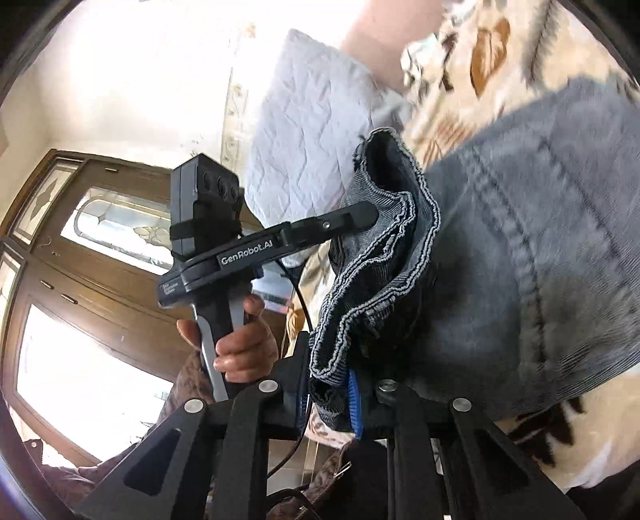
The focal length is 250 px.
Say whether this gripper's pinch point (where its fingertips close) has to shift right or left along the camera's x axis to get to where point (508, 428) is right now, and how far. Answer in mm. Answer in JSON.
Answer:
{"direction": "right", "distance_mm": 116}

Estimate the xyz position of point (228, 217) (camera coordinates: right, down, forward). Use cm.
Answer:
(-8.5, -5.1, 20.4)

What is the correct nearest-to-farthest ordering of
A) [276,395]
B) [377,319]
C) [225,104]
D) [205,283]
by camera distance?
[276,395], [377,319], [205,283], [225,104]

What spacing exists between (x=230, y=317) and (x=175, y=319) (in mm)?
859

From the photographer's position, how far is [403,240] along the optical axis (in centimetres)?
11.7

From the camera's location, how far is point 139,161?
3.279ft

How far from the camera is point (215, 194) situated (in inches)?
7.03

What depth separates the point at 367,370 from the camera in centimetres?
9.0

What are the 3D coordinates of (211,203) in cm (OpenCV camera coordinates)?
(-8.8, -5.6, 17.4)

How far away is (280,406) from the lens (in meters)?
0.07

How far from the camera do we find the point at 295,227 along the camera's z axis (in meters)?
0.14

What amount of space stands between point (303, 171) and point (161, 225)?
2.716ft

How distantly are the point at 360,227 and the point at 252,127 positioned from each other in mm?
1066

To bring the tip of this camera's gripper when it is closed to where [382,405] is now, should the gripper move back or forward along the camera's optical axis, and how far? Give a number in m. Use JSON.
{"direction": "back", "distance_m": 0.056}

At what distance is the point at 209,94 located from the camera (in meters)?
0.77

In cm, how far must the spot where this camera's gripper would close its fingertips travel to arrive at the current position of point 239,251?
6.9

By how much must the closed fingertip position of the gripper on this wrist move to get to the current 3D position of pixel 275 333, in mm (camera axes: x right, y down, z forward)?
(-195, 200, 834)

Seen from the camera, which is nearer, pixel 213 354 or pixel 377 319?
pixel 377 319

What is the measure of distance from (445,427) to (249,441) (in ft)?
0.19

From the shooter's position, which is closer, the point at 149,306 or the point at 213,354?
the point at 213,354

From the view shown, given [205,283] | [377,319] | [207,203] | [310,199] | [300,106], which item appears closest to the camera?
[377,319]

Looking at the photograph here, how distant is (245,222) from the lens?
1.13 meters

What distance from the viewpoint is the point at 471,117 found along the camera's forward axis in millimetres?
216

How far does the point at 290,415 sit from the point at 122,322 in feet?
3.47

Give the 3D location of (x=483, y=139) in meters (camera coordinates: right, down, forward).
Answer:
(0.128, -0.108, 0.145)

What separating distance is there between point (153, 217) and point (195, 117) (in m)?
0.52

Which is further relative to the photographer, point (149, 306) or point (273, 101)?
point (149, 306)
